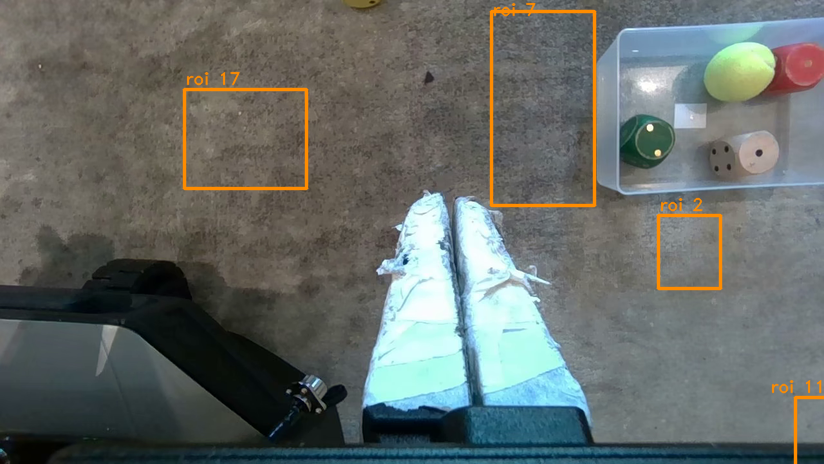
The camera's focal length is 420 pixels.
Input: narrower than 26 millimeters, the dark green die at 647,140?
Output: No.
